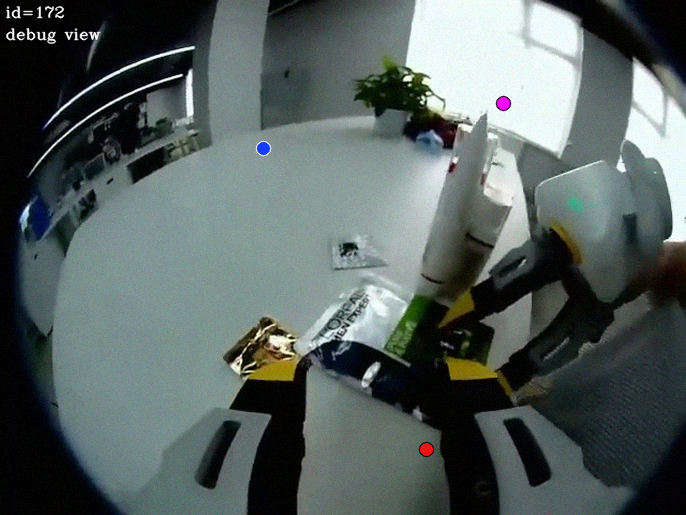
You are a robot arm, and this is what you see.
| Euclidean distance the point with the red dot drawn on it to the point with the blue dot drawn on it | 81.1 cm. |
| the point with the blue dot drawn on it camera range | 62.1 cm. |
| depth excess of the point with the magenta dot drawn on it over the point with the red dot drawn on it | 131.4 cm. |
